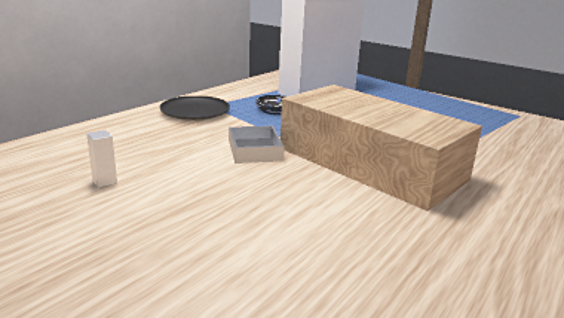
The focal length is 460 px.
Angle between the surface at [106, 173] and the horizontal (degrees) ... 90
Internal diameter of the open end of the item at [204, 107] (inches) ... 5
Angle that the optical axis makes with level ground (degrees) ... 25
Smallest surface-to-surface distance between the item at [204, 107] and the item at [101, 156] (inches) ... 9
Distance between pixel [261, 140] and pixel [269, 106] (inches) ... 5
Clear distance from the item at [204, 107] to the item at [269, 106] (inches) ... 2
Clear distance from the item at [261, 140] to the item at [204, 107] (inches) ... 4
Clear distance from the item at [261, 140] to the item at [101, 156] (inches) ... 6
